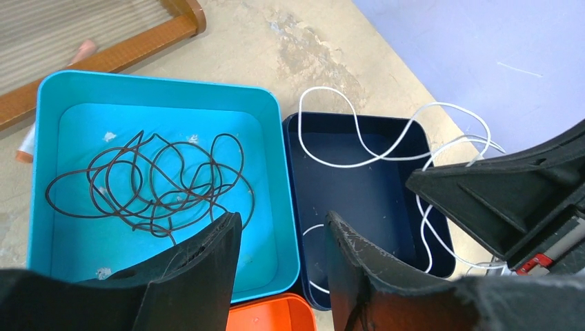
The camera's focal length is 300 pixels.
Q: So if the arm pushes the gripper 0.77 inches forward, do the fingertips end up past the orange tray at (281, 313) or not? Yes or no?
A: yes
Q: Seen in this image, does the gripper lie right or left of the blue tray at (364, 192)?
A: left
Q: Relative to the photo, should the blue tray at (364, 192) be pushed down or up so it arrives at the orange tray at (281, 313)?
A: down
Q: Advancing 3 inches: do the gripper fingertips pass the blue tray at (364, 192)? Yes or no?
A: no
